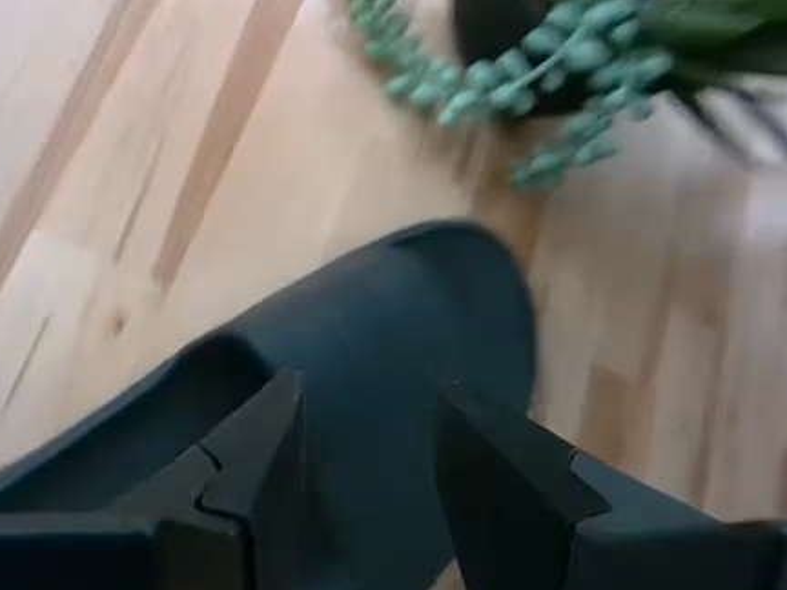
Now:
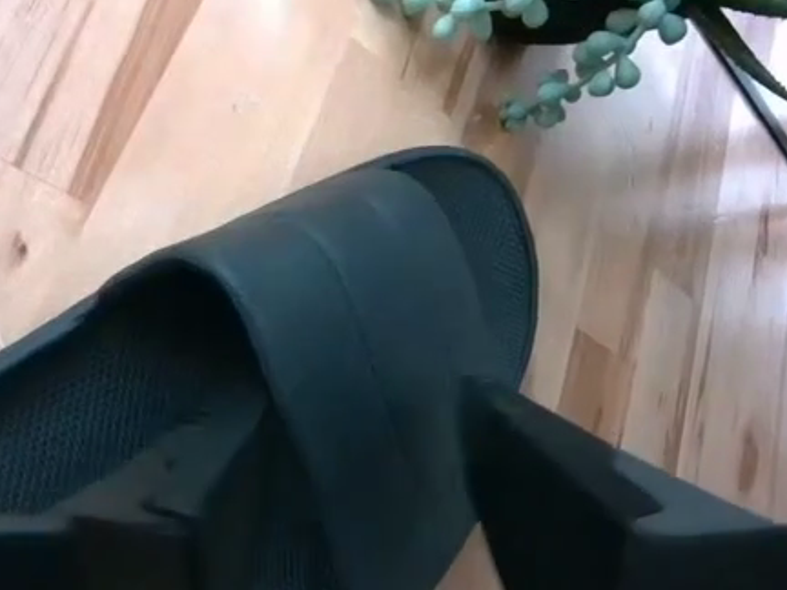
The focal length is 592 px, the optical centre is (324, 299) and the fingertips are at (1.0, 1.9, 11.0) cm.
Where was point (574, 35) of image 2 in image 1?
[568, 111]
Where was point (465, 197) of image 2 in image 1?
[464, 264]
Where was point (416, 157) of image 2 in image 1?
[419, 233]
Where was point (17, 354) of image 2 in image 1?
[126, 399]
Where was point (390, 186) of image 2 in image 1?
[393, 264]
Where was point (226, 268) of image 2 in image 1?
[264, 342]
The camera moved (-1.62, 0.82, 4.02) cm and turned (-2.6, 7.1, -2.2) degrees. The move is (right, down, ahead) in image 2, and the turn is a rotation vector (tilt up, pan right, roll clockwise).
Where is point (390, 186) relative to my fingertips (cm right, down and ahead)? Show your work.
Match in image 1: (393, 264)
Lens distortion: small
Corrected for the turn = (393, 264) rotated by (2.6, -7.1, 2.2) degrees = (321, 239)
Shift in x = 321 - 390 = -69 px
Pixels from centre = 321 - 324 = -3 px
Depth = (focal length · move right - pixels from centre · move ahead) / shift = (592 · (-1.62) - (-3) · 4.02) / (-69) = (-959.04 - (-12.06)) / (-69) = -946.98 / (-69) = 13.7 cm
Right of the camera = (x - centre x) · depth / focal length = (390 - 324) · 13.7 / 592 = 1.5 cm
Down from the camera = (y - centre y) · depth / focal length = (186 - 299) · 13.7 / 592 = -2.6 cm
From the fingertips = (right, down, depth) - fingertips = (1.5, -2.6, 13.7) - (1.0, 1.9, 11.0) = (0.5, -4.5, 2.7) cm
Between the fingers? no
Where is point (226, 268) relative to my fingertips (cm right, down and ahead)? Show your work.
Match in image 1: (264, 342)
Lens distortion: small
Corrected for the turn = (264, 342) rotated by (2.6, -7.1, 2.2) degrees = (188, 312)
Shift in y = 312 - 268 = 44 px
Pixels from centre = 312 - 299 = 13 px
Depth = (focal length · move down - pixels from centre · move ahead) / shift = (592 · 0.82 - 13 · 4.02) / 44 = (485.44 - 52.26) / 44 = 433.18 / 44 = 9.8 cm
Right of the camera = (x - centre x) · depth / focal length = (226 - 324) · 9.8 / 592 = -1.6 cm
Down from the camera = (y - centre y) · depth / focal length = (268 - 299) · 9.8 / 592 = -0.5 cm
From the fingertips = (right, down, depth) - fingertips = (-1.6, -0.5, 9.8) - (1.0, 1.9, 11.0) = (-2.6, -2.4, -1.2) cm
Between the fingers? no
